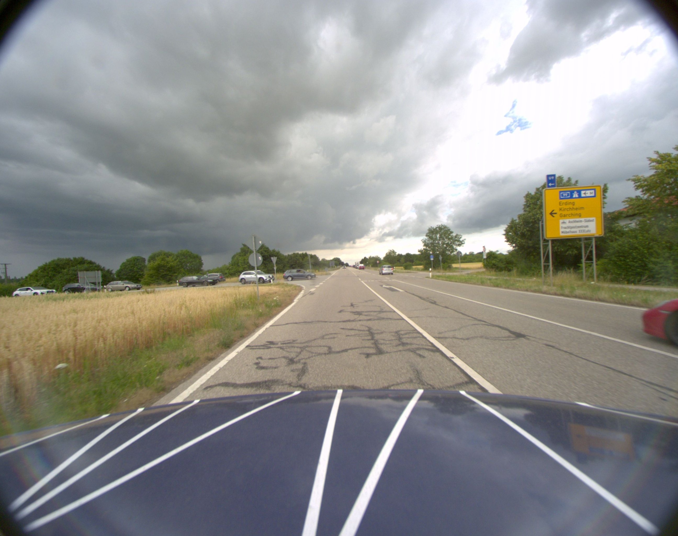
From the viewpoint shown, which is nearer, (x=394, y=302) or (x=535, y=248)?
(x=394, y=302)

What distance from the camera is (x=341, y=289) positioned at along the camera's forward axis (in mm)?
16169

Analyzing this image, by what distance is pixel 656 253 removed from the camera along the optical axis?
482 inches

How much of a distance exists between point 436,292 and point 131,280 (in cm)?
9028

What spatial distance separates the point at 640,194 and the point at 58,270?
8944 centimetres

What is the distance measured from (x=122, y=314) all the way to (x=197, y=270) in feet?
185

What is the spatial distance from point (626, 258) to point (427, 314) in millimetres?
14617

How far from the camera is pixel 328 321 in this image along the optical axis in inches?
281

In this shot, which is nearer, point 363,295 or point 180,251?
point 363,295

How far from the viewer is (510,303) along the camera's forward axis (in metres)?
8.89

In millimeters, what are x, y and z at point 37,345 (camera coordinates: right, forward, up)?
(-4830, 3791, -1189)

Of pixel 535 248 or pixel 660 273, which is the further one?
pixel 535 248

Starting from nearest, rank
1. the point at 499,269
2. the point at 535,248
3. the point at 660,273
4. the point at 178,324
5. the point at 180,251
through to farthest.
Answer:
1. the point at 178,324
2. the point at 660,273
3. the point at 535,248
4. the point at 499,269
5. the point at 180,251

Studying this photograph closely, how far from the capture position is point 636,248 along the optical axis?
1282 centimetres

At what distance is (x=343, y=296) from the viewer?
12.4m

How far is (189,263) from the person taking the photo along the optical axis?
192 ft

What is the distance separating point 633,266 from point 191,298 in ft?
72.9

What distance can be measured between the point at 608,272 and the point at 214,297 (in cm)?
2365

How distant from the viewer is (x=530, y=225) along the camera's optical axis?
67.8ft

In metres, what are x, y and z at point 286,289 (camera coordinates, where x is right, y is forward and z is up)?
(-4.28, 18.91, -1.45)

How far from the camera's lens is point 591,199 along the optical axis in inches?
438

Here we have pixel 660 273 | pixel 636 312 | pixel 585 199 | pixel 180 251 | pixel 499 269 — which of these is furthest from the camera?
pixel 180 251

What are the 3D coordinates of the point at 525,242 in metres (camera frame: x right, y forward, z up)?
(16.15, 20.76, 2.48)
